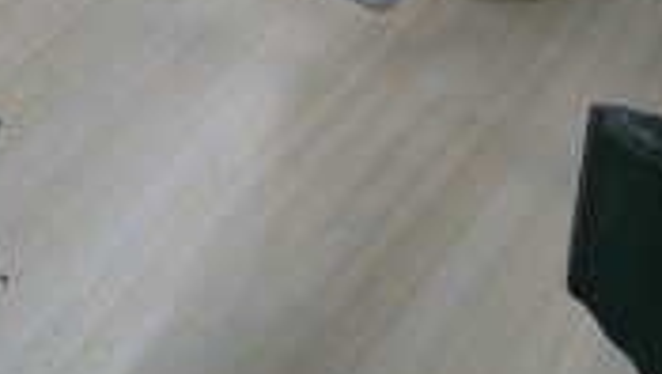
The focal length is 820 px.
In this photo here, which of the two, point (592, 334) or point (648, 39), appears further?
point (648, 39)

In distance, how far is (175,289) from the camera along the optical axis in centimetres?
14.7

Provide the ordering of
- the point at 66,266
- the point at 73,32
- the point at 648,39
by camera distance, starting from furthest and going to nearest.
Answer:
the point at 648,39, the point at 73,32, the point at 66,266

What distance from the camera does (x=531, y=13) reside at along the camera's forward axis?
190 millimetres

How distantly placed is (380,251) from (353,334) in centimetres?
1.7

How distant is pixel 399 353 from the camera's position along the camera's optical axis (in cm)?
14.7

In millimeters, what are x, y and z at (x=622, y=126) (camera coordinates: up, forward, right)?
(7, 95, 31)

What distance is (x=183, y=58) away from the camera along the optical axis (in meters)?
0.17

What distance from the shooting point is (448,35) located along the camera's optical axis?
184 millimetres

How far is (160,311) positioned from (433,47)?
8.3 cm

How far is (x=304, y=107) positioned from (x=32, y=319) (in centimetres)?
6.8

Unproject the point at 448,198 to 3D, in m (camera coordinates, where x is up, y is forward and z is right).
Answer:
(-0.002, 0.164, 0.022)

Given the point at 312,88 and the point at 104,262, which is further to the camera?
the point at 312,88

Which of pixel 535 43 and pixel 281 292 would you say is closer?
pixel 281 292

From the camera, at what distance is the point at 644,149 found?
0.09 m

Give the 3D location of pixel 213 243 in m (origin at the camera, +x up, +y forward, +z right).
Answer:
(-0.010, 0.152, -0.022)

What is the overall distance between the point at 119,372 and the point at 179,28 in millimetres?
76

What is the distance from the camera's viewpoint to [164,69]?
16.9cm

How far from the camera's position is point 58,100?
162 millimetres

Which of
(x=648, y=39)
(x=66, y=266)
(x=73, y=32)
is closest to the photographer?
(x=66, y=266)

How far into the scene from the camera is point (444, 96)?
175mm

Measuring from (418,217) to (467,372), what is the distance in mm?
29
